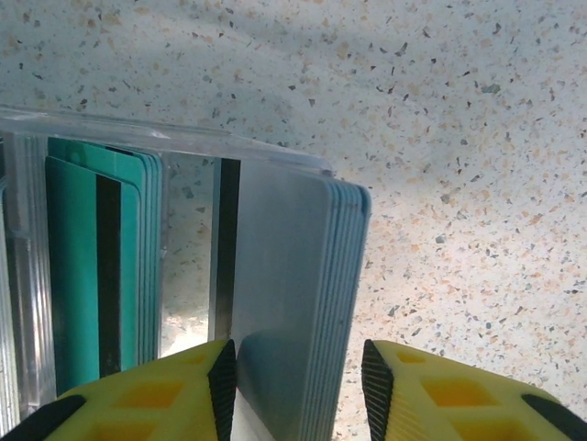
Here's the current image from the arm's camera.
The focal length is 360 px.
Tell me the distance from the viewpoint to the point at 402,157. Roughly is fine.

The depth is 138mm.

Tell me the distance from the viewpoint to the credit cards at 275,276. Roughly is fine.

The depth is 76mm.

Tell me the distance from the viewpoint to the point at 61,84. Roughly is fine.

The depth is 118mm.

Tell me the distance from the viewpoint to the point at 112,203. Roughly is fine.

The depth is 78mm.

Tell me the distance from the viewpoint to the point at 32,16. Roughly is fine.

The depth is 112mm.

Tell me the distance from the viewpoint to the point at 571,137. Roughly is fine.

The depth is 145mm.

